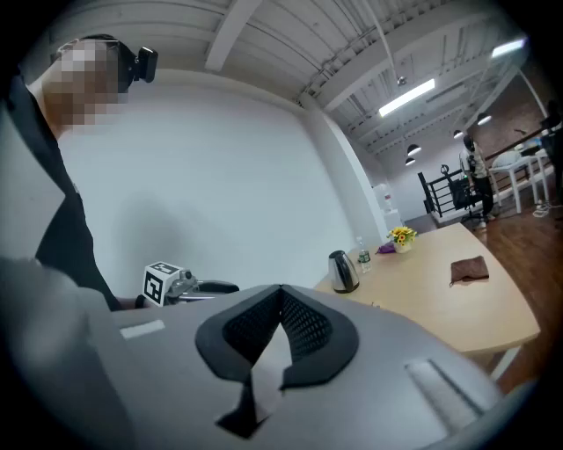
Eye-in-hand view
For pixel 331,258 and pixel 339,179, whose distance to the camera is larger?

pixel 339,179

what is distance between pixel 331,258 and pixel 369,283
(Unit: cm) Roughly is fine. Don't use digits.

twenty-six centimetres

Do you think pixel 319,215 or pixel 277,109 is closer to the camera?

pixel 319,215

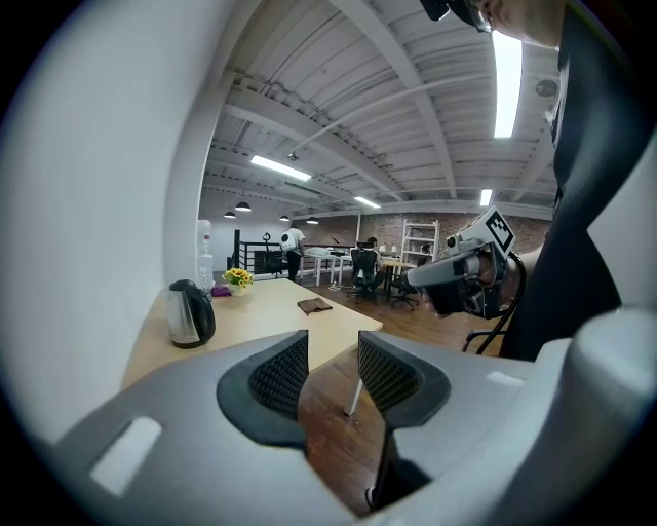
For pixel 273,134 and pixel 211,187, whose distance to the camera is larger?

pixel 211,187

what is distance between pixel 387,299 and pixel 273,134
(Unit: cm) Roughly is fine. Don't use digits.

three hundred ninety-three centimetres

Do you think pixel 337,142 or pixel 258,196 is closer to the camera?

pixel 337,142

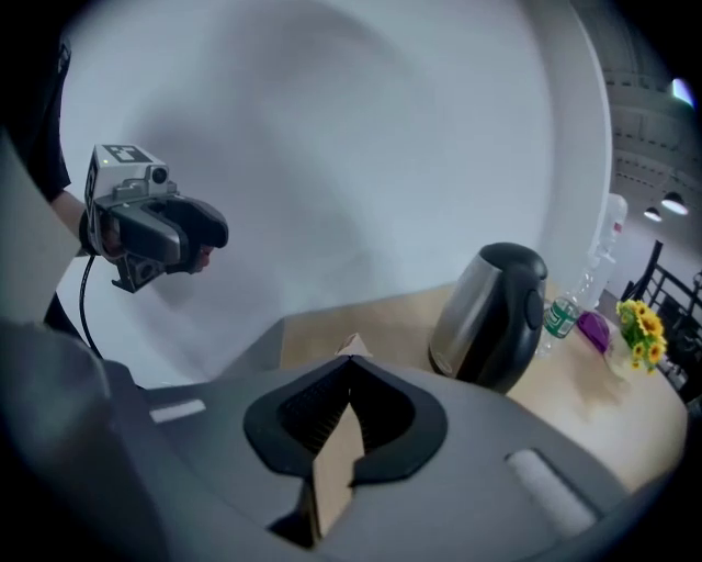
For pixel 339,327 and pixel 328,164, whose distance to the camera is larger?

pixel 339,327

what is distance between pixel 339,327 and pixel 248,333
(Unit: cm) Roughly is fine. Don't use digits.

twenty-seven centimetres

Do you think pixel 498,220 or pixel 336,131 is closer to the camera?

pixel 336,131

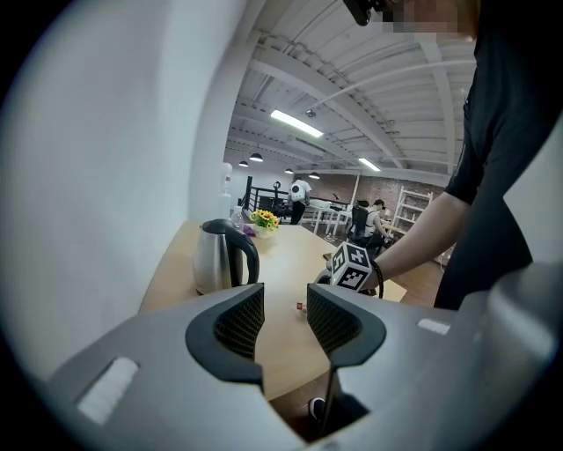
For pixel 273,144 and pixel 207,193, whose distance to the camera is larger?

pixel 273,144

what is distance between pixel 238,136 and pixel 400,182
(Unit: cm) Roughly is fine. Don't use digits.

six hundred six centimetres

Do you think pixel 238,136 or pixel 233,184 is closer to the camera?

pixel 238,136

